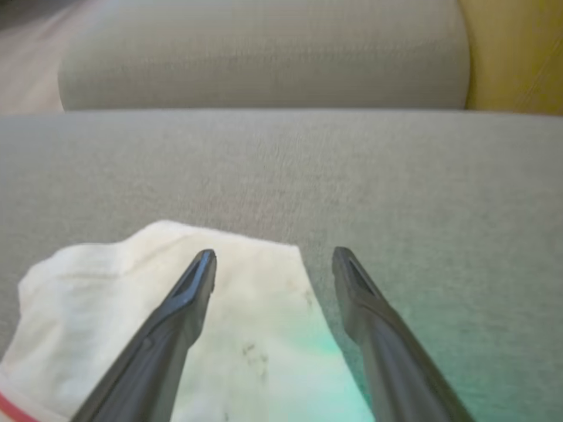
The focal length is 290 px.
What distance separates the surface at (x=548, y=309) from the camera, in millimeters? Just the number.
100
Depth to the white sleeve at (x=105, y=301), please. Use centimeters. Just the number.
10.8
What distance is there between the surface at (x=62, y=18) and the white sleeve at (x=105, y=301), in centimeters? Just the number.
193.6
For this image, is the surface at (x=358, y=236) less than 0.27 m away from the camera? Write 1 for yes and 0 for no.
1
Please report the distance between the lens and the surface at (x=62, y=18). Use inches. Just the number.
55.8
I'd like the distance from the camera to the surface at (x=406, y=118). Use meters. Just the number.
0.175
